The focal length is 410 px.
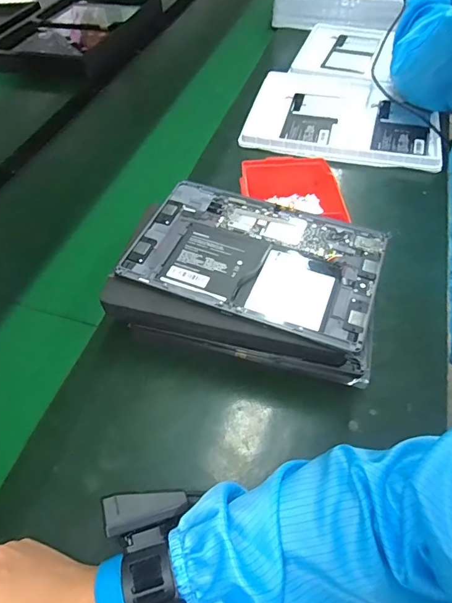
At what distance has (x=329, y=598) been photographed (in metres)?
0.290

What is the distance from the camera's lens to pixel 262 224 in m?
0.474

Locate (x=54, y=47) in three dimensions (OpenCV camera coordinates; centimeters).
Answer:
(-42.1, -62.0, 101.3)

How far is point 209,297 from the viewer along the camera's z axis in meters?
0.406

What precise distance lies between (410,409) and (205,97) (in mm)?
746

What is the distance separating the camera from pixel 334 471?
315 millimetres

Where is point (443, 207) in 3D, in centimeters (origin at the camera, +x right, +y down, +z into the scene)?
(31.7, -13.6, 61.6)

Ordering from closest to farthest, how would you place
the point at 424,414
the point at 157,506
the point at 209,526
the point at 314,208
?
the point at 209,526 < the point at 157,506 < the point at 424,414 < the point at 314,208

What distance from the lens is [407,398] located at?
43.1 centimetres

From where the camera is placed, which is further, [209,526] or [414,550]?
[209,526]

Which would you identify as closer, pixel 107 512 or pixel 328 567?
pixel 328 567

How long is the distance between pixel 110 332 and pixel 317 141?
483 millimetres

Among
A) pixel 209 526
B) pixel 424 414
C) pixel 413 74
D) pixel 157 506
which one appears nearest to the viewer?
pixel 209 526

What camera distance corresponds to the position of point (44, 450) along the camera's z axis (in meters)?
0.392

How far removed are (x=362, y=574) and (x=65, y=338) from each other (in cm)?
38.4

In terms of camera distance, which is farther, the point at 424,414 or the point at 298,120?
the point at 298,120

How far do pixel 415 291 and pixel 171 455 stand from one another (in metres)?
0.357

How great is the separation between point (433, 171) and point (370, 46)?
48.0 cm

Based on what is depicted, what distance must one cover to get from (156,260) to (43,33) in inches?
40.15

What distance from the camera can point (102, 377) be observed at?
44.1 cm

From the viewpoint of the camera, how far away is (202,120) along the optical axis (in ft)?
2.616

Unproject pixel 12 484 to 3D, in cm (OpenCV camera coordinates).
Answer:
(-19.8, 16.9, 36.8)

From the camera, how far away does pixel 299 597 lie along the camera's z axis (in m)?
0.287
